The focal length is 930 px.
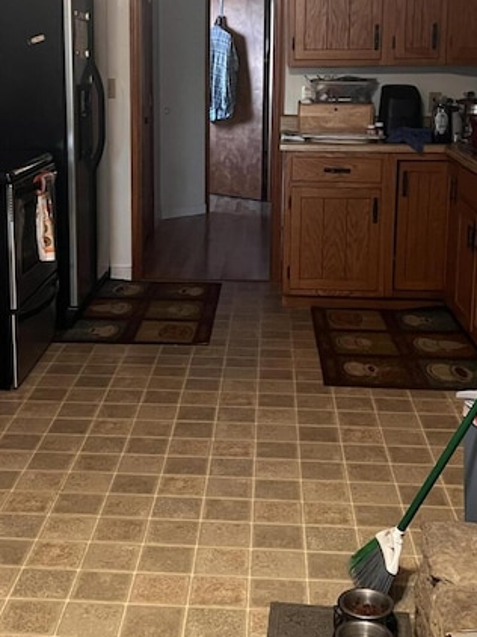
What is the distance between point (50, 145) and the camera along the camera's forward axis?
427cm

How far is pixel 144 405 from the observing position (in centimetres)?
367

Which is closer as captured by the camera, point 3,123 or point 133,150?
point 3,123

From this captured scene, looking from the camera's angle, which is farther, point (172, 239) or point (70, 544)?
point (172, 239)

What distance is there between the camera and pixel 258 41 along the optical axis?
315 inches

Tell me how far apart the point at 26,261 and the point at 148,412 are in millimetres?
826

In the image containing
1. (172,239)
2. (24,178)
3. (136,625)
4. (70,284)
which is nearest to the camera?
(136,625)

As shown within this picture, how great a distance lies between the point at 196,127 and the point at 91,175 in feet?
8.29

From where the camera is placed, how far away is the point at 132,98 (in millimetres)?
5210

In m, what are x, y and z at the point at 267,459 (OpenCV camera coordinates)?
(0.10, 0.47, 3.24)

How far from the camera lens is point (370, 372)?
13.3 feet

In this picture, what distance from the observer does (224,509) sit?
2.90 meters

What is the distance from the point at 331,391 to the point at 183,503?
110cm

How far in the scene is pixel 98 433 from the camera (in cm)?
341

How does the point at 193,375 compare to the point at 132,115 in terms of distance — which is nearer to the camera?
the point at 193,375

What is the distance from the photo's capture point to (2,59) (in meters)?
4.18

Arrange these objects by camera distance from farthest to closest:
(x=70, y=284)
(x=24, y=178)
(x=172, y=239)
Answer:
(x=172, y=239) > (x=70, y=284) > (x=24, y=178)

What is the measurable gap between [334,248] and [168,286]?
1.01 metres

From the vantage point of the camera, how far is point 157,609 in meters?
2.41

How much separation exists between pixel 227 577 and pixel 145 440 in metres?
0.91

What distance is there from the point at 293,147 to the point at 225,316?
0.95m

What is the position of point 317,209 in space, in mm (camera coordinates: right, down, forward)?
(417, -579, 4914)

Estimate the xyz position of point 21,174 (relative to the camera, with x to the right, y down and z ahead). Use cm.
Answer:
(-88, -58, 372)
